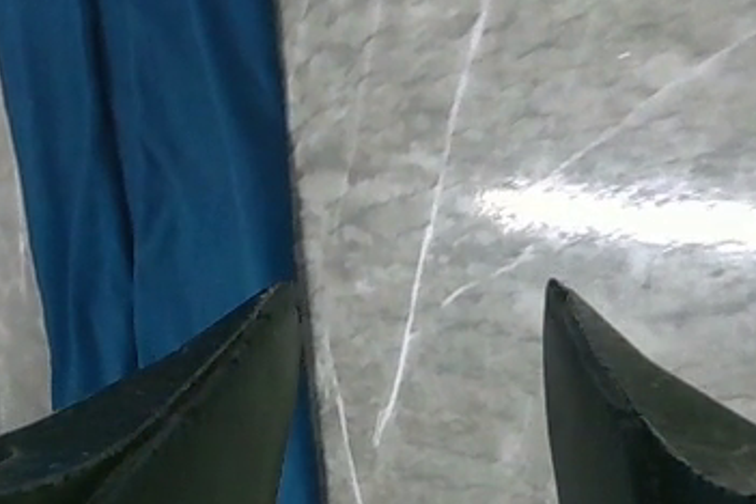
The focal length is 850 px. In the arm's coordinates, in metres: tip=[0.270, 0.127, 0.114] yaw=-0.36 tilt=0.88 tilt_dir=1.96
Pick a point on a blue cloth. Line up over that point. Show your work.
Blue cloth: at (132, 20)
Spot straight below the gripper: (679, 187)
Error right in the picture ~ -0.248 m
Error up in the picture ~ 0.034 m
Picture right, in the arm's axes = (cos(yaw), sin(yaw)) = (cos(-0.36), sin(-0.36)) = (0.936, -0.352)
Picture up, in the arm's axes = (-sin(yaw), cos(yaw)) = (0.352, 0.936)
Move = error right * picture right + error up * picture up = -0.248 * (0.936, -0.352) + 0.034 * (0.352, 0.936) = (-0.220, 0.119) m
Goal = tip + move = (0.270, 0.127) + (-0.220, 0.119) = (0.050, 0.246) m
Length of the move = sqrt((-0.220)**2 + 0.119**2) = 0.250 m
Lined up before moving (within 0.02 m)? 0.250 >= 0.02, so no
